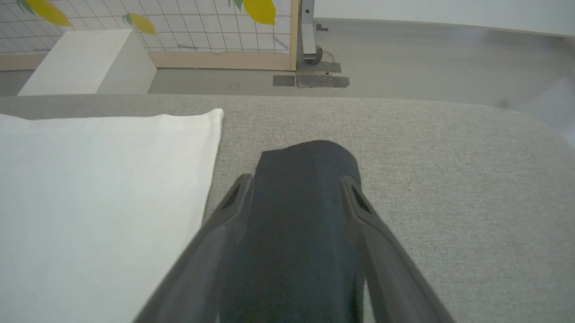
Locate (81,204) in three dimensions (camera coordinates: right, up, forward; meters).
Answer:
(-0.149, -0.031, 0.154)

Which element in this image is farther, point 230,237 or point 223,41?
point 223,41

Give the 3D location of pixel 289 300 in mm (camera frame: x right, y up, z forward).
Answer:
(1, -76, 118)

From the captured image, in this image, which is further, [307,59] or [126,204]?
[307,59]

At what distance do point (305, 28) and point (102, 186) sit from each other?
746 millimetres

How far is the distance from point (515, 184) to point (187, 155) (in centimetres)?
27.0

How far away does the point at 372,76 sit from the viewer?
2.449ft

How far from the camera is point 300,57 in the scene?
0.748m

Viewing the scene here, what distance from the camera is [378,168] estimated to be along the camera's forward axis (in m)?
0.176

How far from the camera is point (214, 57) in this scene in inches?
27.89

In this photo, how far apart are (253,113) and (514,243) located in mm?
226

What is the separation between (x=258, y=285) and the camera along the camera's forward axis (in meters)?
0.124

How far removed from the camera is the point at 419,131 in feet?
0.663

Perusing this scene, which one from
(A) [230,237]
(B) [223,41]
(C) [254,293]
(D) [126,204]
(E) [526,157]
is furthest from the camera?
(B) [223,41]

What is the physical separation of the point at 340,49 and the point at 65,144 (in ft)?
2.769

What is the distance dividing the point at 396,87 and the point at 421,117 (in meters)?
0.599

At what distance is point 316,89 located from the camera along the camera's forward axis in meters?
0.715

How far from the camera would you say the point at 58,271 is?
0.132 meters

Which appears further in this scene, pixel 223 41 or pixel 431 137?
pixel 223 41

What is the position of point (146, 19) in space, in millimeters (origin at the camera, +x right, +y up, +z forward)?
(-394, 401, 598)

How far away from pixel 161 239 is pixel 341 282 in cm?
11.6

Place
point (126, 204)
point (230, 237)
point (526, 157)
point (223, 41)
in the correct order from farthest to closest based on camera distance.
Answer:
point (223, 41), point (526, 157), point (126, 204), point (230, 237)

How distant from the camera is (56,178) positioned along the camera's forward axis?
0.537 ft
